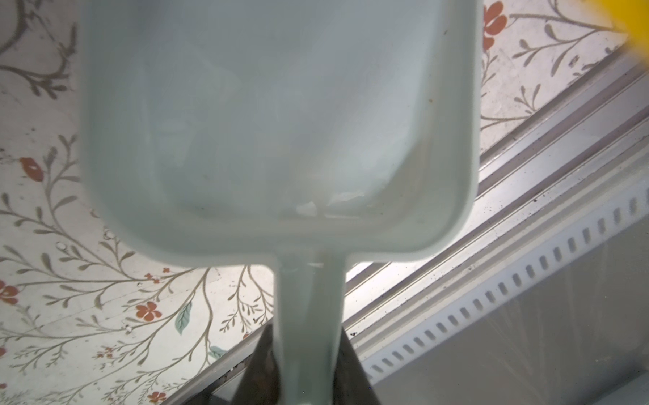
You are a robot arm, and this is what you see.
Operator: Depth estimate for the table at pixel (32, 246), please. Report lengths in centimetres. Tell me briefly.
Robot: Its depth is about 11.6 cm.
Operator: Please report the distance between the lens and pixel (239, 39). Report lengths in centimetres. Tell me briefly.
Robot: 8.7 cm from the camera.
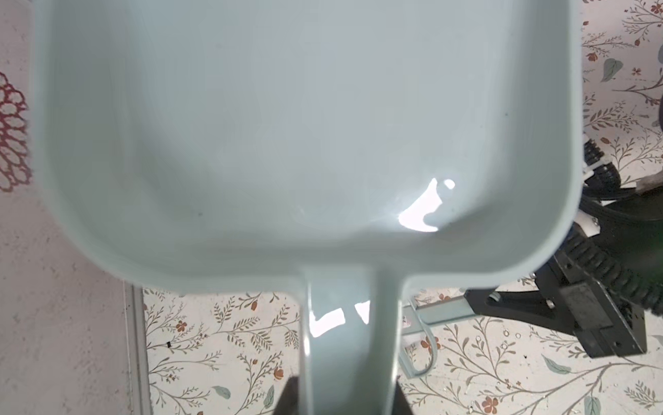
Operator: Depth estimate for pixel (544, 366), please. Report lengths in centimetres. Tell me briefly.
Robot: Its depth is about 35.3 cm.
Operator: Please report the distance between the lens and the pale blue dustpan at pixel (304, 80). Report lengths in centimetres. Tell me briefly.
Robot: 8.9 cm from the camera.
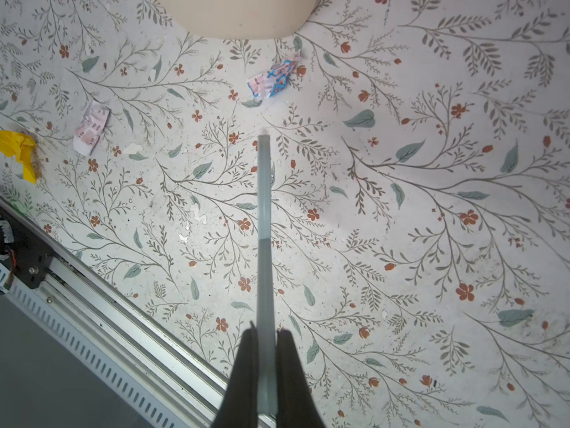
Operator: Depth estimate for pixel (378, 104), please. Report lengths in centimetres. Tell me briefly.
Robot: Its depth is about 27.5 cm.
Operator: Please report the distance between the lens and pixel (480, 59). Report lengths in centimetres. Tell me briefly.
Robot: 25.8 cm from the camera.
